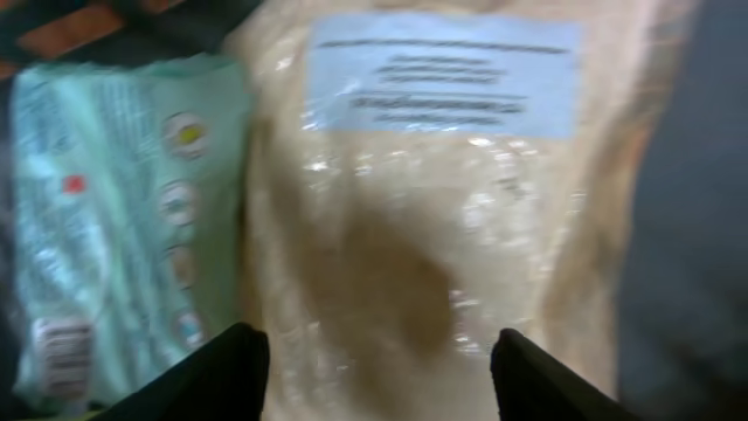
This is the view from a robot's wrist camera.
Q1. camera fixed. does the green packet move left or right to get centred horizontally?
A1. right

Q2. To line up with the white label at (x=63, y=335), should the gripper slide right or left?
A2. left

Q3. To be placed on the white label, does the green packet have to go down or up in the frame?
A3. down

